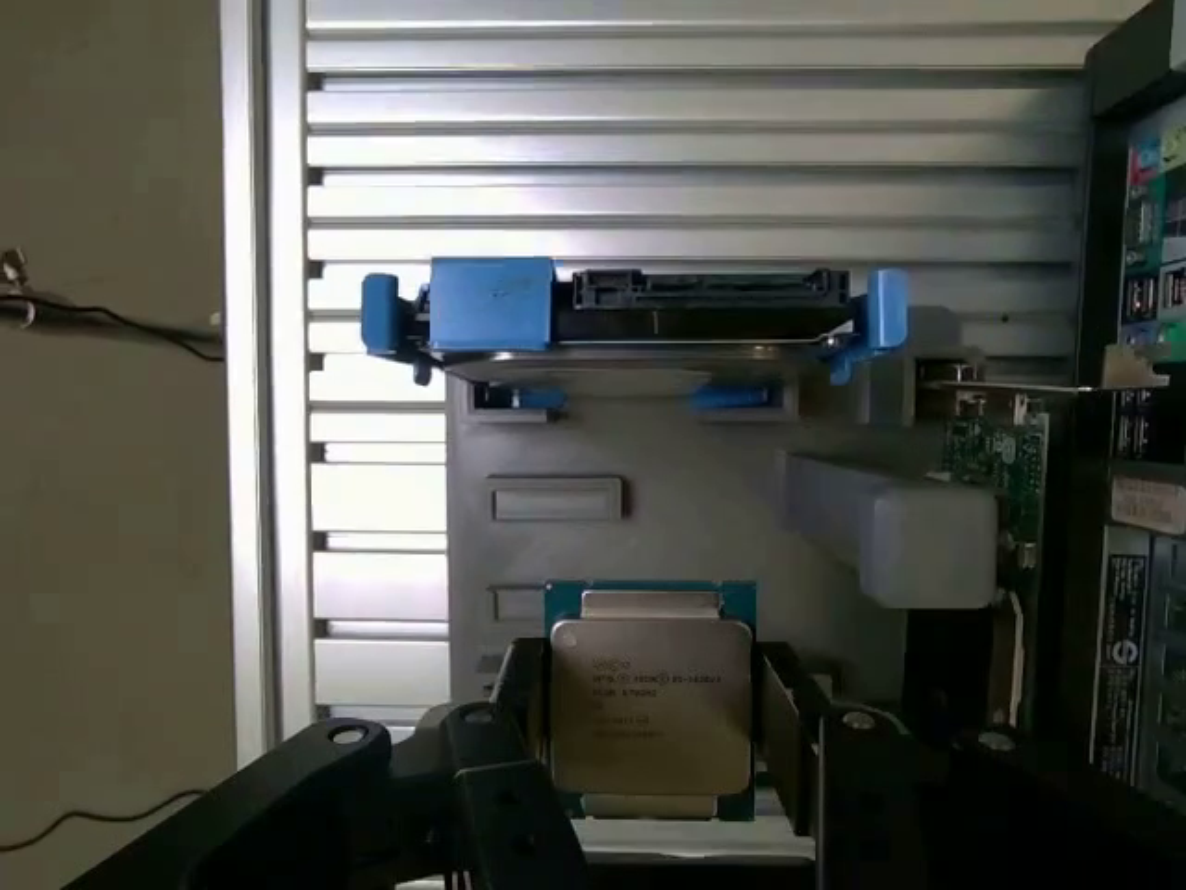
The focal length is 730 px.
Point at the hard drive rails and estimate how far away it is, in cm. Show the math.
Position in the image: (492, 306)
Opposite edges: (362, 320), (906, 326)
Size in the image = √((906 - 362)² + (326 - 320)²) = 544 px
Actual size ≈ 10.9 cm
Depth = focal length · actual size / size in the image = 730 · 10.9 / 544 = 14.6 cm
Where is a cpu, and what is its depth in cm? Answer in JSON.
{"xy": [649, 712], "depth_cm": 13.6}
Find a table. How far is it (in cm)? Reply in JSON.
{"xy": [705, 130], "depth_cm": 30.1}
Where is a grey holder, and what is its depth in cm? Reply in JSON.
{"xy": [630, 432], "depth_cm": 30.2}
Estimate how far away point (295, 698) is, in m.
0.318
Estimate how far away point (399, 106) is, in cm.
30.3
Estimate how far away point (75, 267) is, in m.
1.154
